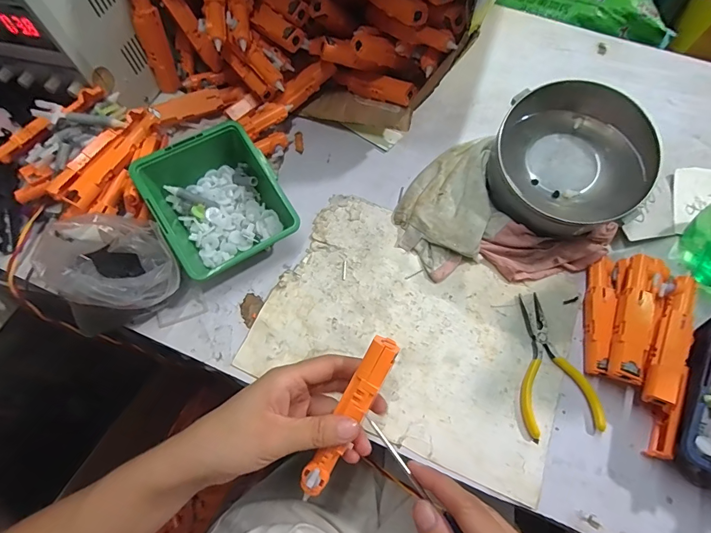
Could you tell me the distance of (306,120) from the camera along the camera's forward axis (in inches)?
17.83

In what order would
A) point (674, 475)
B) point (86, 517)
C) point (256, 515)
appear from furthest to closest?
point (256, 515)
point (674, 475)
point (86, 517)

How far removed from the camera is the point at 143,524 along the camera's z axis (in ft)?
0.856

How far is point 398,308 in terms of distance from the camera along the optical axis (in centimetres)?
36.9

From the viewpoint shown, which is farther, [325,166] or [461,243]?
[325,166]

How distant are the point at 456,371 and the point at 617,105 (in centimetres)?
29.2

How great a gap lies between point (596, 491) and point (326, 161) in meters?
0.400

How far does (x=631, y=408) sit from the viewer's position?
339mm

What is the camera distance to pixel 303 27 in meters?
0.407

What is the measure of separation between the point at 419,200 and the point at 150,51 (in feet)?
1.066

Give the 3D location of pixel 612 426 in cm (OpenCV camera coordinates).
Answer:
(22.2, 13.8, 33.3)

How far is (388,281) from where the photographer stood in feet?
1.247

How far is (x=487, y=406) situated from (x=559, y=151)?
10.42 inches

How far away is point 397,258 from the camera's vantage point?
39.0cm

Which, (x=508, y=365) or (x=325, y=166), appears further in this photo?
(x=325, y=166)

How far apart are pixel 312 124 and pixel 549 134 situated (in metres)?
0.258

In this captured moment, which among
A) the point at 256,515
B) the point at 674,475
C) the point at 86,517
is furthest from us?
the point at 256,515

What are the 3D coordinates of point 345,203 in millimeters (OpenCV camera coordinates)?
(-11, -68, 414)

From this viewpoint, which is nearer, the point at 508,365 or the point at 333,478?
the point at 508,365

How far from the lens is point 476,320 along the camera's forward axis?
0.368 meters

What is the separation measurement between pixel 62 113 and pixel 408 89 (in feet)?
1.096

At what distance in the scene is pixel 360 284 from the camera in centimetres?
37.7

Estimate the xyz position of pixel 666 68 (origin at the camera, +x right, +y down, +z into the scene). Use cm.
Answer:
(39.7, -25.3, 49.2)
